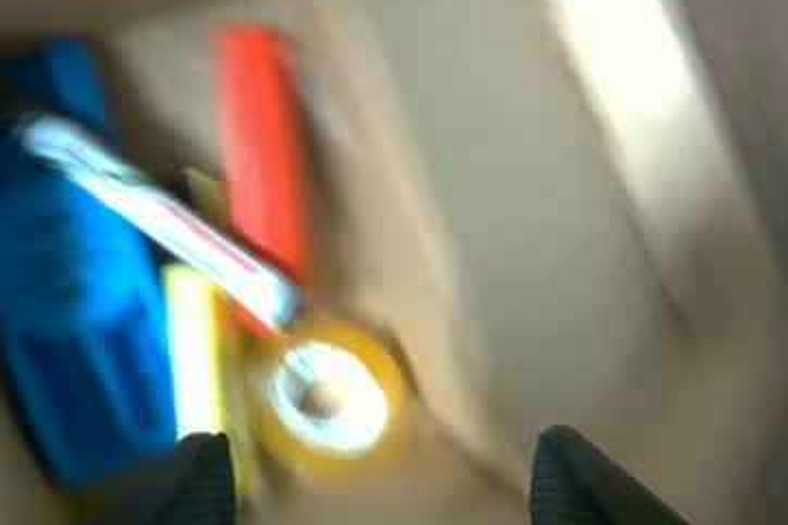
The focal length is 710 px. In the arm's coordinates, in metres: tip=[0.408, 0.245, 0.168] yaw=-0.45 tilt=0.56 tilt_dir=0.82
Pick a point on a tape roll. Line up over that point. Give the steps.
Tape roll: at (331, 384)
Going straight down, the gripper lands at: (296, 364)
Offset right in the image ≈ 0.013 m
Offset up in the image ≈ -0.007 m
Image right, in the arm's axes = (cos(yaw), sin(yaw)) = (cos(-0.45), sin(-0.45)) = (0.900, -0.435)
Image up, in the arm's axes = (-sin(yaw), cos(yaw)) = (0.435, 0.900)
Move = offset right × image right + offset up × image up = 0.013 × (0.900, -0.435) + (-0.007) × (0.435, 0.900) = (0.009, -0.012) m
Goal = tip + move = (0.408, 0.245) + (0.009, -0.012) = (0.417, 0.233) m
Distance to move = √(0.009² + (-0.012)²) = 0.015 m
Lined up already (within 0.02 m)? 0.015 < 0.02, so yes
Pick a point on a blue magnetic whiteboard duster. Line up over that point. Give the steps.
Blue magnetic whiteboard duster: at (66, 277)
Going straight down, the gripper lands at: (296, 364)
Offset right in the image ≈ -0.077 m
Offset up in the image ≈ 0.030 m
Image right, in the arm's axes = (cos(yaw), sin(yaw)) = (cos(-0.45), sin(-0.45)) = (0.900, -0.435)
Image up, in the arm's axes = (-sin(yaw), cos(yaw)) = (0.435, 0.900)
Move = offset right × image right + offset up × image up = -0.077 × (0.900, -0.435) + 0.030 × (0.435, 0.900) = (-0.056, 0.060) m
Goal = tip + move = (0.408, 0.245) + (-0.056, 0.060) = (0.352, 0.305) m
Distance to move = √((-0.056)² + 0.060²) = 0.082 m
Lined up already (within 0.02 m)? 0.082 ≥ 0.02, so no
